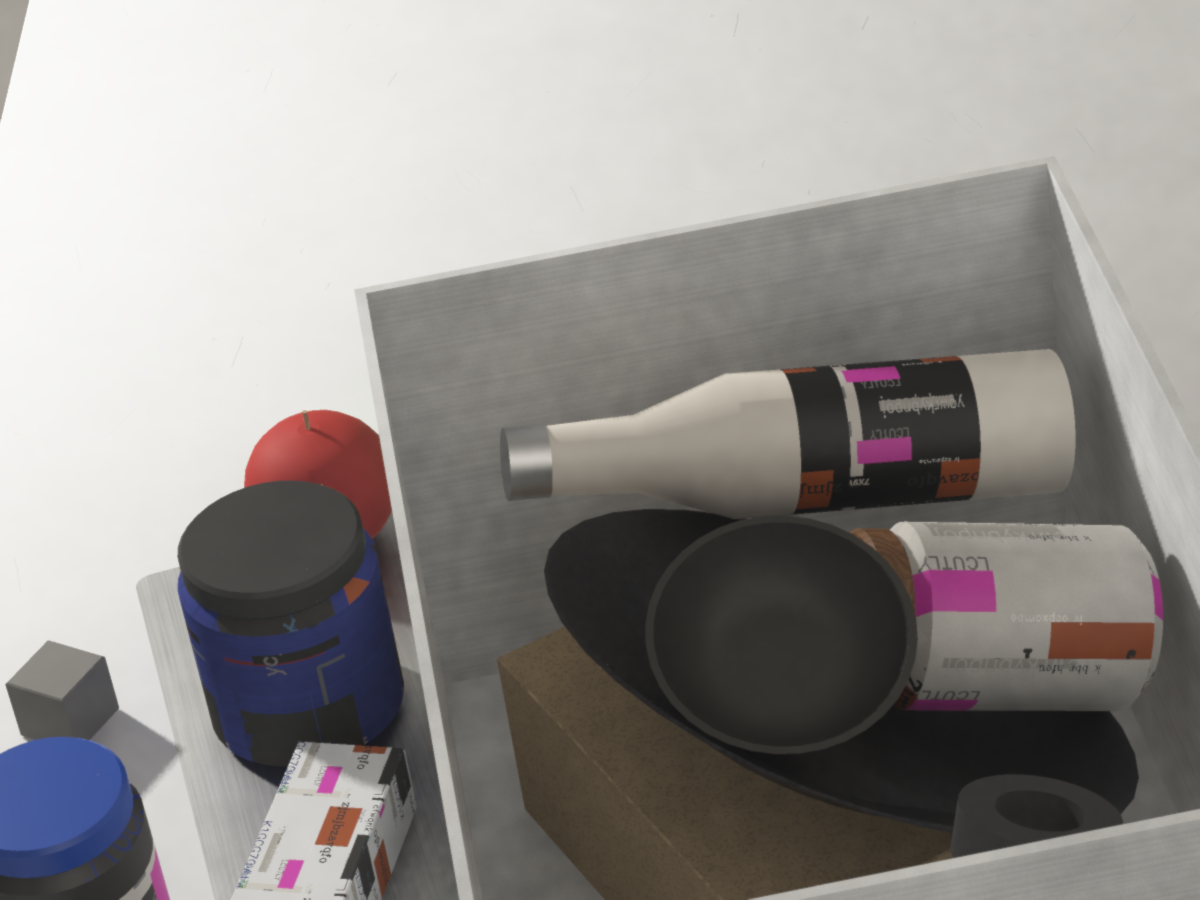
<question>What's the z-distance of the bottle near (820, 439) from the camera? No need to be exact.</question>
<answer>The bottle near (820, 439) sits about 1.3 metres away.</answer>
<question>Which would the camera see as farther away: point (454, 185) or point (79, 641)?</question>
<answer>Point (454, 185) is further.</answer>
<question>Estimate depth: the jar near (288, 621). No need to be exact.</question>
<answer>Estimated at 1.4 metres.</answer>
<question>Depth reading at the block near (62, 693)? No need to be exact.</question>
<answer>Somewhere near 1.5 metres.</answer>
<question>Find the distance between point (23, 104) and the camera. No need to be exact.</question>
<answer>The depth is 2.0 metres.</answer>
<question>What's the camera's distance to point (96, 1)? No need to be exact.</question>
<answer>2.1 metres, roughly.</answer>
